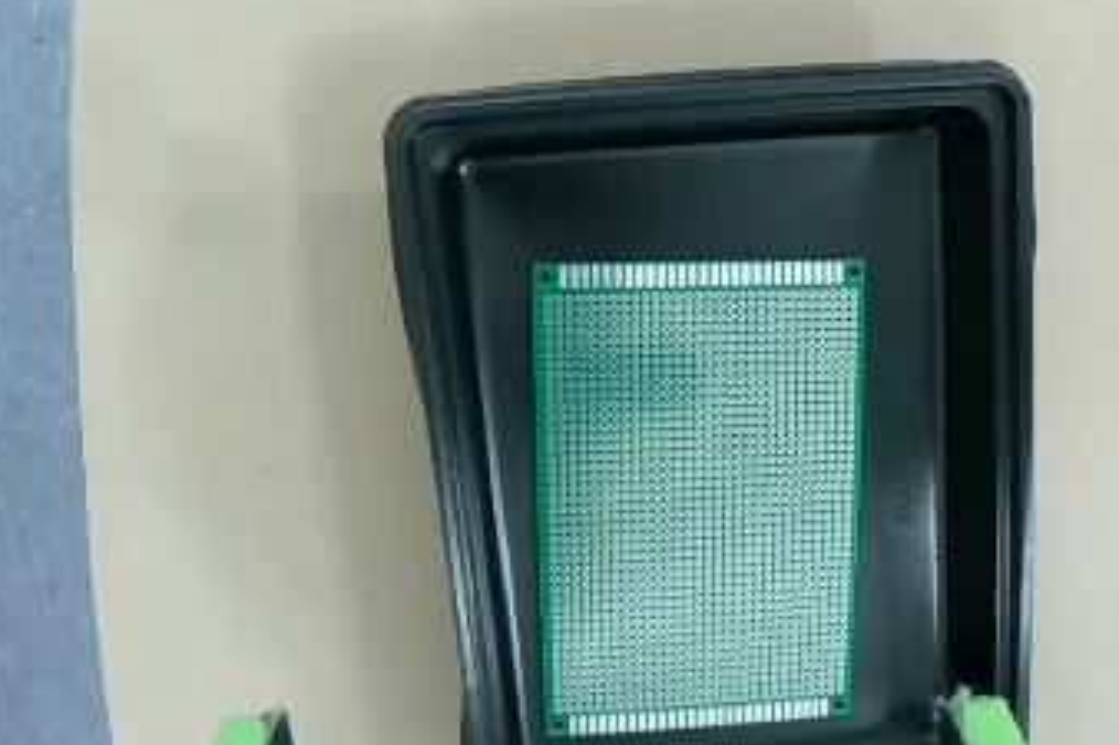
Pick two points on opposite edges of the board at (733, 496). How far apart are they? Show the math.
True span ≈ 7.9 cm
Opposite edges: (536, 500), (857, 495)
Span in the image = √((857 − 536)² + (500 − 495)²) = 321 px
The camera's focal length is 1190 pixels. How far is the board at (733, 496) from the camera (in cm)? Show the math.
Distance = focal length × true span ÷ span in the image = 1190 × 7.9 ÷ 321 = 29.3 cm
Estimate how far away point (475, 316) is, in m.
0.268
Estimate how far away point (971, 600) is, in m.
0.282
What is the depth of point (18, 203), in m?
1.078
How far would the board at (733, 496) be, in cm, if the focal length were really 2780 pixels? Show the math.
Distance = focal length × true span ÷ span in the image = 2780 × 7.9 ÷ 321 = 68.4 cm
